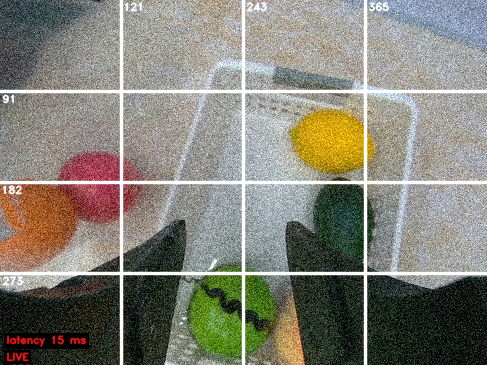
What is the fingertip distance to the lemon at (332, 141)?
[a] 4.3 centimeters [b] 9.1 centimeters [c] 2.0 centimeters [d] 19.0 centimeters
[d]
